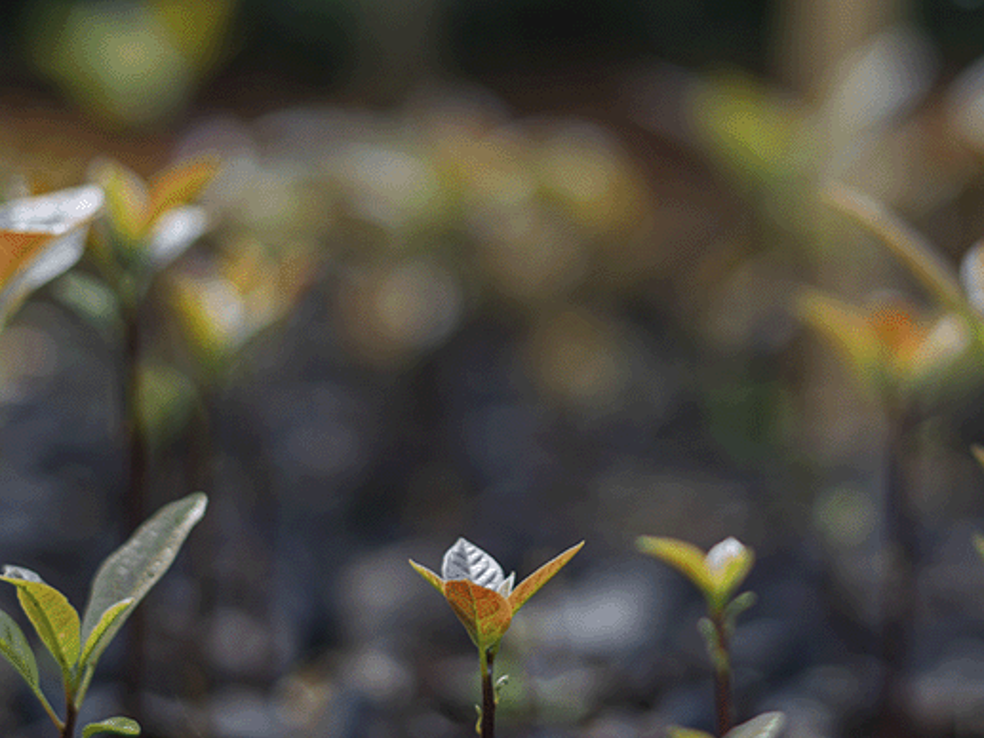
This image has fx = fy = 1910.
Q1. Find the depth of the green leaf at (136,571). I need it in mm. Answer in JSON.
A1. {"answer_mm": 486}

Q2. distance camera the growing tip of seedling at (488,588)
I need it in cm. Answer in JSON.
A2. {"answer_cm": 47.3}

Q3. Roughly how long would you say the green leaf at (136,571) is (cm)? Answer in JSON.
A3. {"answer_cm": 5.2}

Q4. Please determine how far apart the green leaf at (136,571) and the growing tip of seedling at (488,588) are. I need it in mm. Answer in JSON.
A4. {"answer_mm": 92}

